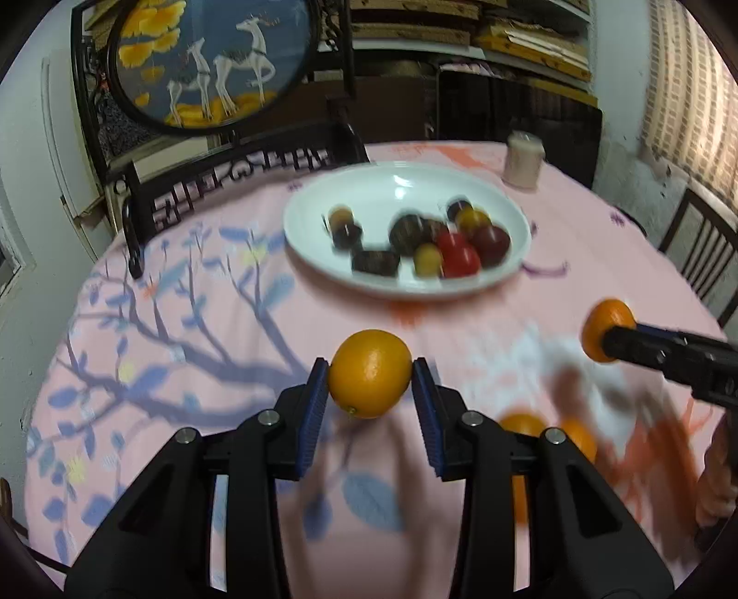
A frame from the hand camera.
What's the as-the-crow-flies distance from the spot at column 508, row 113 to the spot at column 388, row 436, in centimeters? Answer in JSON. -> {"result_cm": 255.3}
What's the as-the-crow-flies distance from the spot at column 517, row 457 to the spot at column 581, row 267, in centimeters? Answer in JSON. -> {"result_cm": 28.9}
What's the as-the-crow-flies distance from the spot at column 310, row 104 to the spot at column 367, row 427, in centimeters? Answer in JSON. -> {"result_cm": 113.2}
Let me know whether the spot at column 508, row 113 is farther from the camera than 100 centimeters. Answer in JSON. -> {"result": true}
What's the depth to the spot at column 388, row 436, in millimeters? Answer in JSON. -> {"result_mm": 154}
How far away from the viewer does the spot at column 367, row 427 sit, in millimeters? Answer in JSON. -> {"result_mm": 158}
